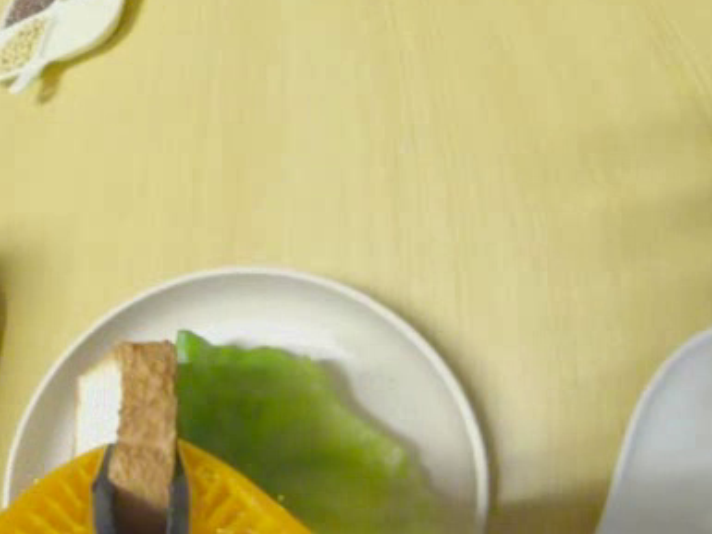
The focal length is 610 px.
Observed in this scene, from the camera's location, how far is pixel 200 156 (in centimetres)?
30.7

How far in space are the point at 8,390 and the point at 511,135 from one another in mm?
290

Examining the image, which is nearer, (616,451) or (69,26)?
(616,451)

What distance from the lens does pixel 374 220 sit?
0.262 meters

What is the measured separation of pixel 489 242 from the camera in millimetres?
243

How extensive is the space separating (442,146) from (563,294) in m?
0.092

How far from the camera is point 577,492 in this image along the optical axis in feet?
0.654

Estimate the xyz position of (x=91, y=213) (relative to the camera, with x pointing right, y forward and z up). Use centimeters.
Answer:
(-14.7, 31.4, 3.4)

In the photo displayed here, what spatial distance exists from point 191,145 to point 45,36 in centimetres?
20.2

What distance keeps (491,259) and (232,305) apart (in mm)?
108

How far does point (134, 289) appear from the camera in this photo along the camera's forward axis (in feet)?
0.942

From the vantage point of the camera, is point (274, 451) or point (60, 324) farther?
point (60, 324)

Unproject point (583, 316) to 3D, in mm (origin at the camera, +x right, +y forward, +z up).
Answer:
(89, 222, -22)

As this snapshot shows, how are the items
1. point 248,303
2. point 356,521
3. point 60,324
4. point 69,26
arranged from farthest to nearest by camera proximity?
point 69,26, point 60,324, point 248,303, point 356,521

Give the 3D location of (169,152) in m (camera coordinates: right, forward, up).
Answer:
(-0.101, 0.315, 0.072)

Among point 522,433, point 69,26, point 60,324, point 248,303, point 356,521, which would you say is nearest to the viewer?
point 356,521

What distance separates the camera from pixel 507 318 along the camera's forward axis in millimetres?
231

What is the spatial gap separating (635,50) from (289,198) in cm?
19.1

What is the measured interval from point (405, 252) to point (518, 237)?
0.048 metres

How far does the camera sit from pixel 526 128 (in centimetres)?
25.7

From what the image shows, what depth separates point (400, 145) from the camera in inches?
10.76

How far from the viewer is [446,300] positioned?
241 millimetres

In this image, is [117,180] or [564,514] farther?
[117,180]
